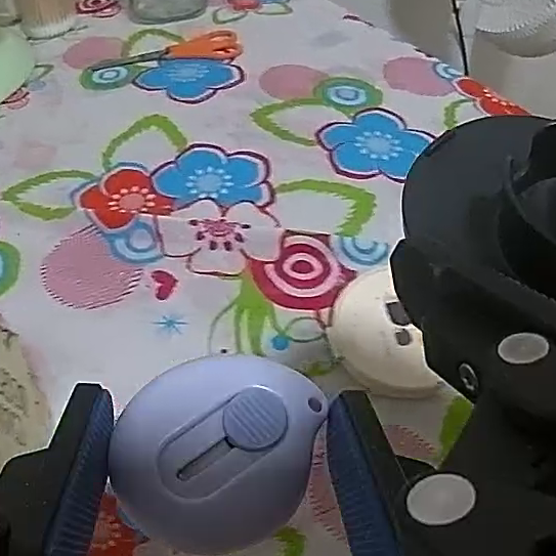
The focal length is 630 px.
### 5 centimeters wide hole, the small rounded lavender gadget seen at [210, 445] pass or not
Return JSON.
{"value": true}

